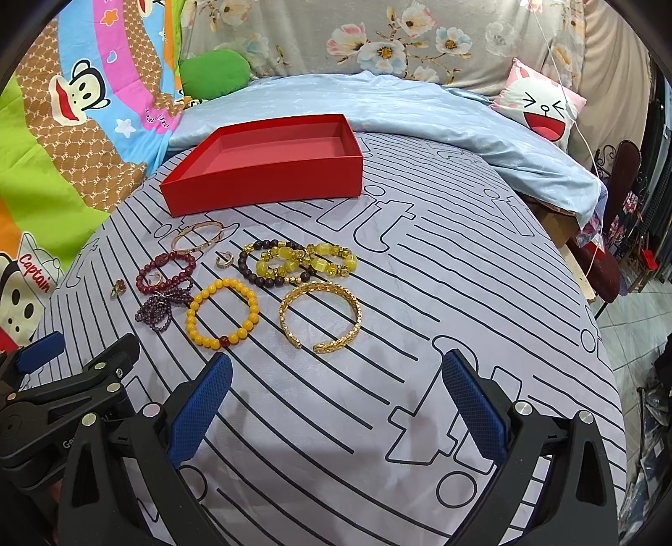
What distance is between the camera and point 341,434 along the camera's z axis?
132 mm

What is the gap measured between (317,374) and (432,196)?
0.821 feet

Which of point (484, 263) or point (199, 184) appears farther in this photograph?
point (199, 184)

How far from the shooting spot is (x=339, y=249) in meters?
0.224

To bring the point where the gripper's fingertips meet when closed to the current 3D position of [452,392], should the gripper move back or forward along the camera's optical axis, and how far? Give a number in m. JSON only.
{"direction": "back", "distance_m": 0.026}

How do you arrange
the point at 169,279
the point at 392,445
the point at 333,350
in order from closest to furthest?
the point at 392,445, the point at 333,350, the point at 169,279

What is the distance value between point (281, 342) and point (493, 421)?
0.142m

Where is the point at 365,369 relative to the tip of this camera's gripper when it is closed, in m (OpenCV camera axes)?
(0.017, 0.019, 0.031)

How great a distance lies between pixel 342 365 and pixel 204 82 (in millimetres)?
1159

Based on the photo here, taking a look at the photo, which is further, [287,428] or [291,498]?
[287,428]

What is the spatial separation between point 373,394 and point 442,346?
6.0cm

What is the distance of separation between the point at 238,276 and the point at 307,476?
0.166 meters

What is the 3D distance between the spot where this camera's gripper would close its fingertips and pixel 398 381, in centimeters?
5.2

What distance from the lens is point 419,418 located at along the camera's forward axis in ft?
0.447

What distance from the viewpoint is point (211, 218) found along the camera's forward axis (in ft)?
0.896

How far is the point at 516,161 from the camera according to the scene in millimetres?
431

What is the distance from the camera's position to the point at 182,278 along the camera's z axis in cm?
21.0

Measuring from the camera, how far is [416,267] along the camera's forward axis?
8.58 inches

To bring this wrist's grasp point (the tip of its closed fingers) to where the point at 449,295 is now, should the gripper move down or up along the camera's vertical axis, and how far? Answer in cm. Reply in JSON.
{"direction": "up", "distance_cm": 2.7}

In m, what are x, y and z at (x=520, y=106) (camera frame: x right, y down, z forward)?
(0.739, -0.714, 0.667)

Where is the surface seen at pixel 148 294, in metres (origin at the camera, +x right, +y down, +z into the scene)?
(-0.181, 0.011, 0.202)

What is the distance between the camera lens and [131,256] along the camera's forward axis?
0.235 meters

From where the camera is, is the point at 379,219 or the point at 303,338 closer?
the point at 303,338

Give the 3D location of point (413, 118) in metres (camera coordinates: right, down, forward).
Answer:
(0.165, -0.355, 0.465)

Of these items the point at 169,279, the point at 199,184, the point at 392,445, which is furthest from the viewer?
the point at 199,184

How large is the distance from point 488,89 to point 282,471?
1.425 meters

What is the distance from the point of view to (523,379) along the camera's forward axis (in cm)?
14.6
